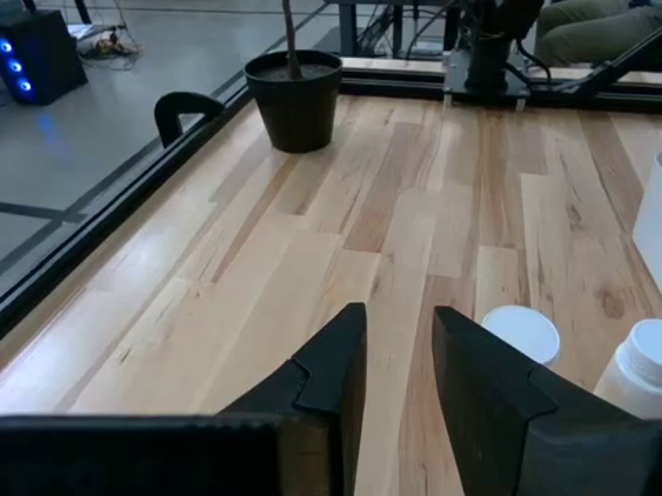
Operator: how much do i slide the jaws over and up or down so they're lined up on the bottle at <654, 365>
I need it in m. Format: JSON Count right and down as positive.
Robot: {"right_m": 0.146, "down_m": 0.084}
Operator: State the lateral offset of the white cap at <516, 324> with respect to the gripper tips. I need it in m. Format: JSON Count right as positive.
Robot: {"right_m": 0.079}
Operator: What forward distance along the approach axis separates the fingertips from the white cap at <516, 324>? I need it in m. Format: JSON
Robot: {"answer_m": 0.138}
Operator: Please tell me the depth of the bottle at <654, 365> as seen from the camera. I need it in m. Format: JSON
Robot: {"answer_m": 0.238}
